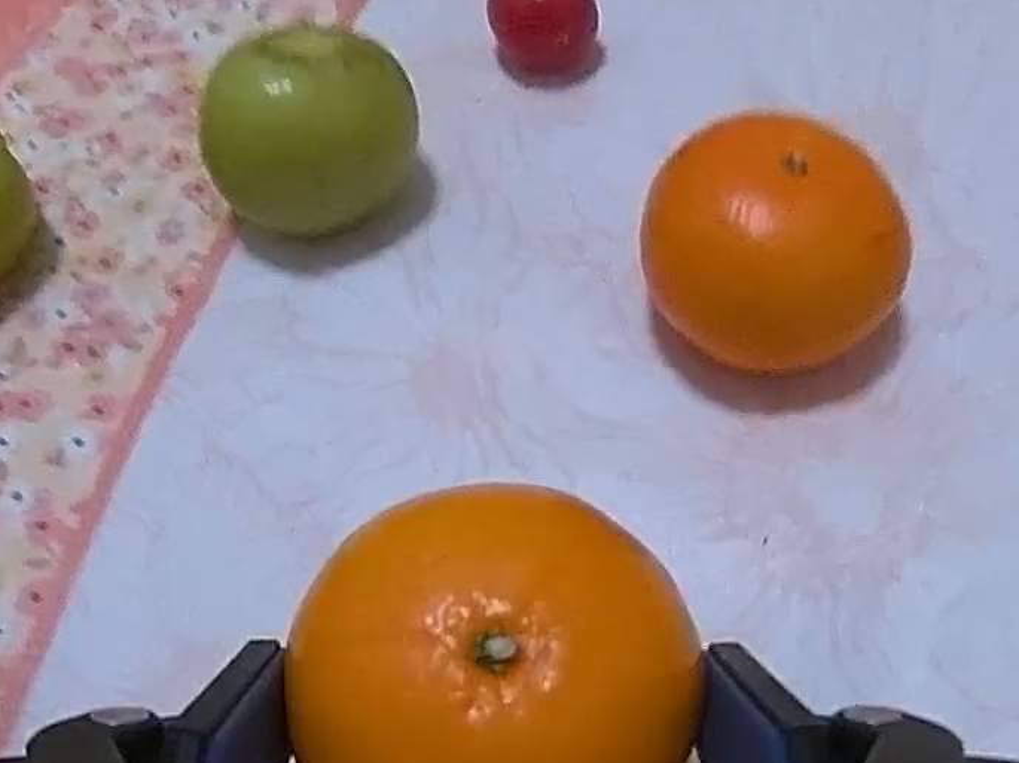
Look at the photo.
Operator: the large apple near 305,115 broader than 3 centimetres
Answer yes or no.
Robot: Yes.
